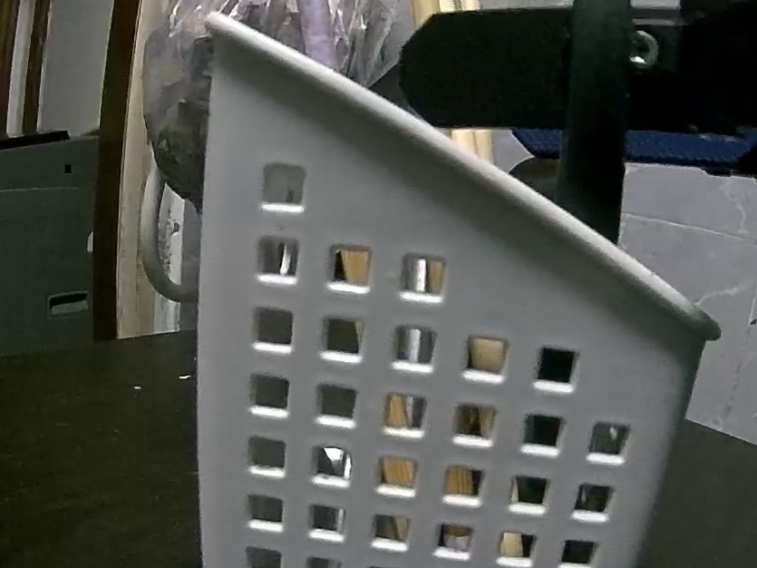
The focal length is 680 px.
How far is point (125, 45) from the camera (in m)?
0.702
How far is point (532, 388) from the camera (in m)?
0.093
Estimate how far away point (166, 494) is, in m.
0.295
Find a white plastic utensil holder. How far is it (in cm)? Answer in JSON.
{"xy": [441, 391], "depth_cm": 9.4}
